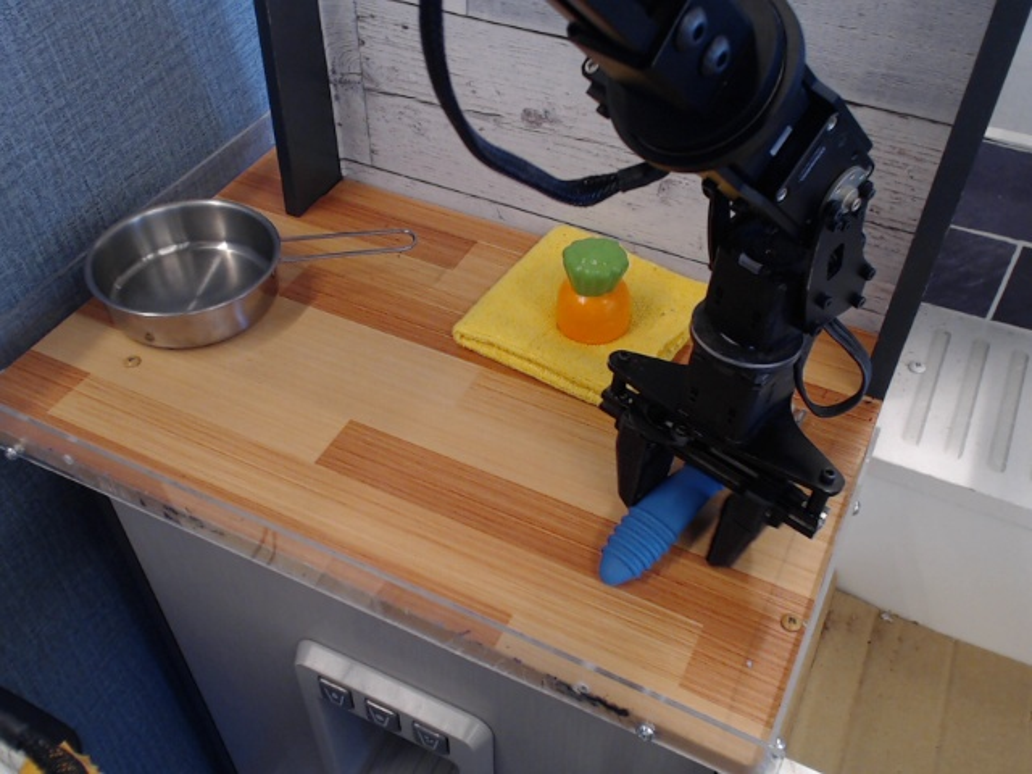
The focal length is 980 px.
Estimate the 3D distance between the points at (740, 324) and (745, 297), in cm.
1.1
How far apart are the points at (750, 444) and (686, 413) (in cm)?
2.7
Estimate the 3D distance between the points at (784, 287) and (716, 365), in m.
0.047
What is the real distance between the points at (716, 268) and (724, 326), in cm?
2.2
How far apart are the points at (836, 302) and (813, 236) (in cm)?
3.7
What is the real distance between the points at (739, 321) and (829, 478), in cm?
7.2
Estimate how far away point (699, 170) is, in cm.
24.0
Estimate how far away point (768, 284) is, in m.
0.318
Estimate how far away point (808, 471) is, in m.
0.361
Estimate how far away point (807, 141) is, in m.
0.271
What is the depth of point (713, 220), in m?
0.327
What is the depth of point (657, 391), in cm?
38.7
